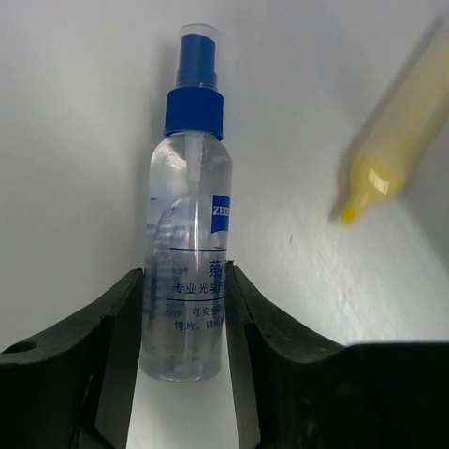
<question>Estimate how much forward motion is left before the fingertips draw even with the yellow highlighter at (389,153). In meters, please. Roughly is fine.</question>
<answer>Approximately 0.04 metres.</answer>
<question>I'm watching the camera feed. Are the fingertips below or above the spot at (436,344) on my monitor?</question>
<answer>In the image, the fingertips are above the spot at (436,344).</answer>
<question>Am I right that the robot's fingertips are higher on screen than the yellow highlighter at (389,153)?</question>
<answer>No.</answer>
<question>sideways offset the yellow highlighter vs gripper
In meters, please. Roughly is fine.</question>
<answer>Just about 0.08 metres to the right.</answer>
